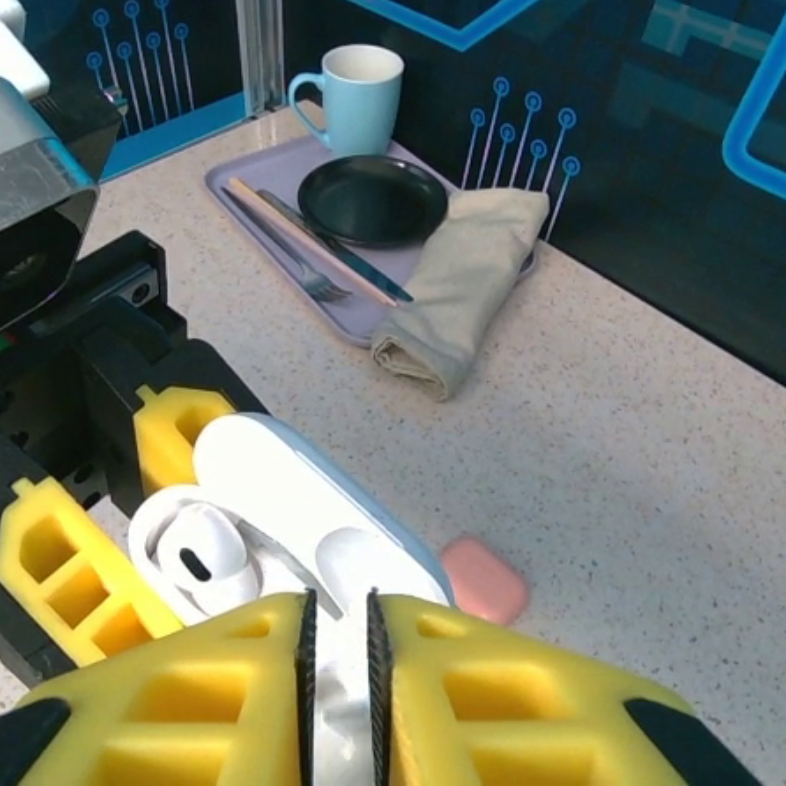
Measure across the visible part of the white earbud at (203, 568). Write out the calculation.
Actual size: about 1.4 cm
Edges: (183, 589), (239, 533)
Apparent size = sqrt((239 - 183)^2 + (589 - 533)^2) = 79 px
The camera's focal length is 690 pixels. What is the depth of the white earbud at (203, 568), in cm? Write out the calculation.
Distance = focal length * actual size / apparent size = 690 * 1.4 / 79 = 12.2 cm
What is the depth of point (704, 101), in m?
0.517
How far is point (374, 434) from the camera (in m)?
0.530
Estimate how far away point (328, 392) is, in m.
0.557
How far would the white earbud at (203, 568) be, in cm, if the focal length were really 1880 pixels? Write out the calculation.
Distance = focal length * actual size / apparent size = 1880 * 1.4 / 79 = 33.3 cm
